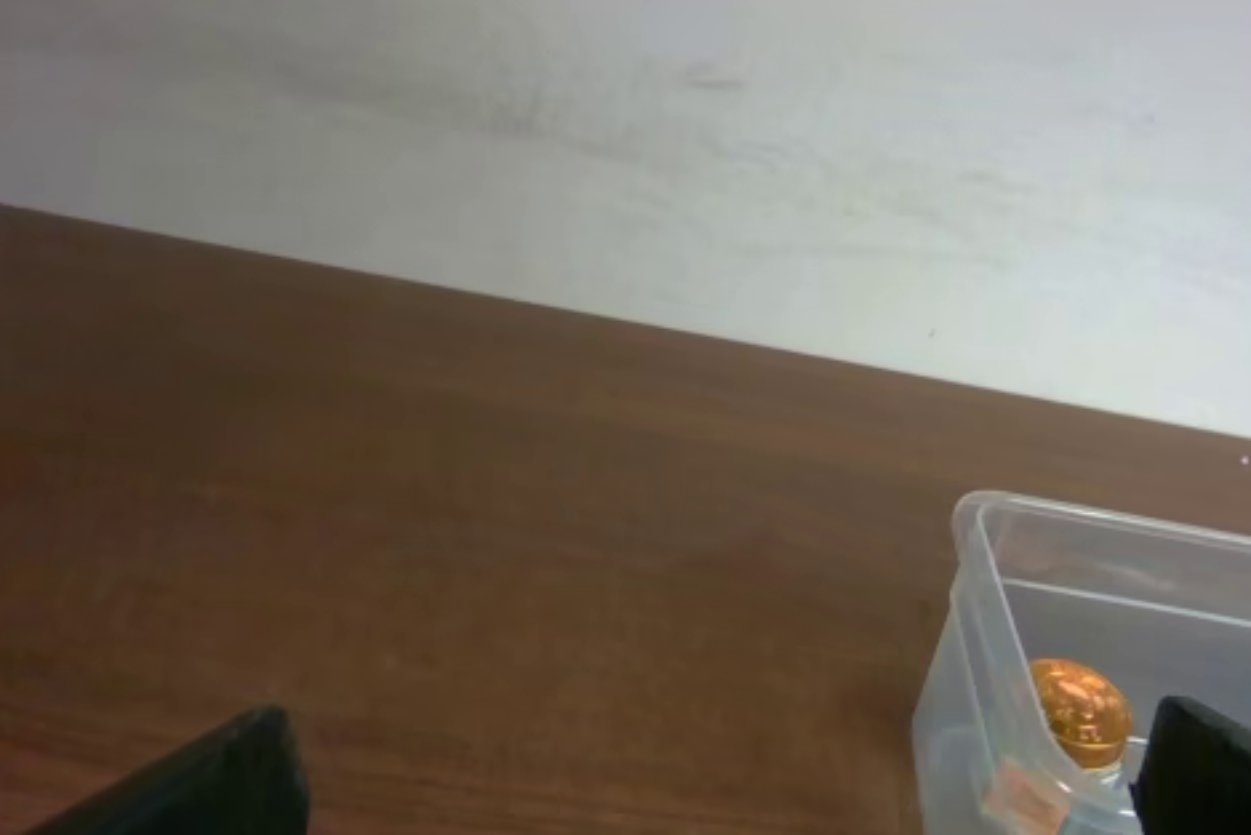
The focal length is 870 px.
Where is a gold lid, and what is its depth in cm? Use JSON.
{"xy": [1086, 708], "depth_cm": 28.7}
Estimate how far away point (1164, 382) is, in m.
0.648
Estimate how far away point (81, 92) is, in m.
0.573
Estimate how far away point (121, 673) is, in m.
0.294
